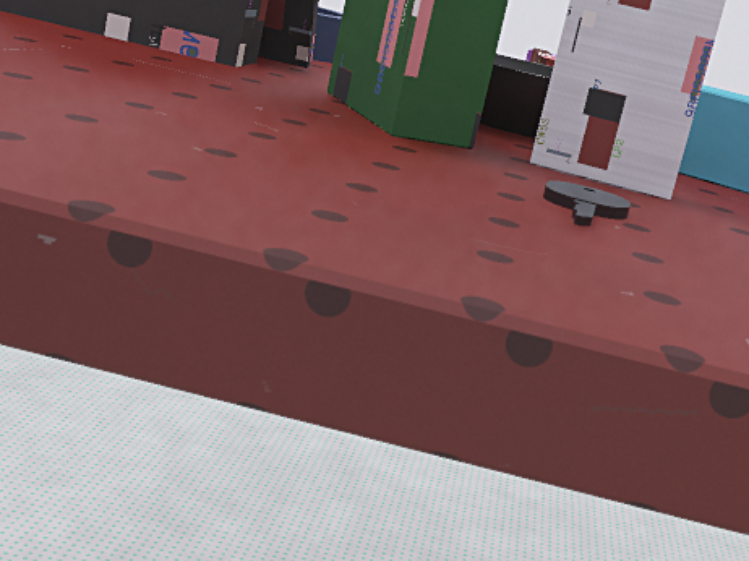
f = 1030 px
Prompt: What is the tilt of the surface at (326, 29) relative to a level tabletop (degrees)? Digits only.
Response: 90

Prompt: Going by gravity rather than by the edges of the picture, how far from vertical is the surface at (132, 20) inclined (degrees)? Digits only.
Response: 0

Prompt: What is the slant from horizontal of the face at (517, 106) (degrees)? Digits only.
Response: 51

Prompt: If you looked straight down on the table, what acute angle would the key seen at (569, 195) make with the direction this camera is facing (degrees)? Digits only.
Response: 12

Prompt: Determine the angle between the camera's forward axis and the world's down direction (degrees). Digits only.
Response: 73

